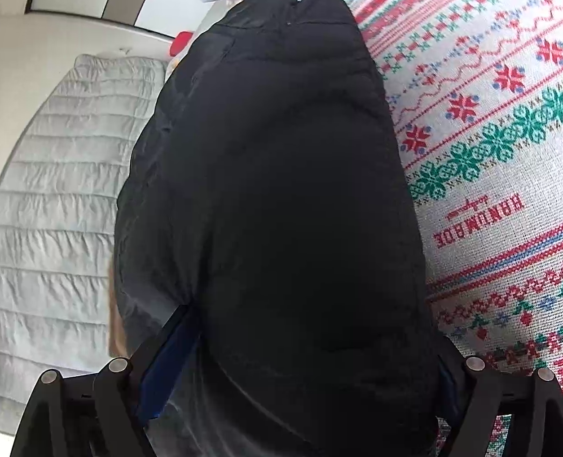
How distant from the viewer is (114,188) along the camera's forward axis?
83.7 centimetres

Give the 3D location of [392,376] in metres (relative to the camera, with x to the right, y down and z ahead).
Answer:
(0.037, 0.050, 0.079)

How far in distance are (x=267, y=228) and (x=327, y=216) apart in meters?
0.026

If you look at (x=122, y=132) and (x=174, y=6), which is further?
(x=174, y=6)

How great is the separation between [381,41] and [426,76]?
6.6cm

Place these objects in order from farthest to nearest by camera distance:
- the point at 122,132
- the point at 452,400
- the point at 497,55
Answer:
1. the point at 122,132
2. the point at 497,55
3. the point at 452,400

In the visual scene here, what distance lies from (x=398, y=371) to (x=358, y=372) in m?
0.014

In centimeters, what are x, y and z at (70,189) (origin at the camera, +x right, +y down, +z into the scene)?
(-73.7, -13.2, 76.4)

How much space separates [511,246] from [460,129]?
0.239ft

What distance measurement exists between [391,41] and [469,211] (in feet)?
0.509

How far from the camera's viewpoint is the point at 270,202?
0.121 metres

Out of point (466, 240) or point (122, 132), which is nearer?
point (466, 240)

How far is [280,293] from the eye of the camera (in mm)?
106

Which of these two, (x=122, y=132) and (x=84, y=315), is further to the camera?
(x=122, y=132)

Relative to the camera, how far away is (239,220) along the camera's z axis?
124 millimetres

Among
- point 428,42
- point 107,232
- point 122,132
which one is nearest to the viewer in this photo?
point 428,42

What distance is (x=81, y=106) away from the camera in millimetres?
924

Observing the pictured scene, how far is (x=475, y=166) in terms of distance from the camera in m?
0.122

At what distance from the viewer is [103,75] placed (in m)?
1.051

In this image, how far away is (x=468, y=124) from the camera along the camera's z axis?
0.416 ft

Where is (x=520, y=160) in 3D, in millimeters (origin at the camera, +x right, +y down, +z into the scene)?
(121, -35, 101)

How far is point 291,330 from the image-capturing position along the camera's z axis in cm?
9.8

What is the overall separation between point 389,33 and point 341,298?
8.54 inches
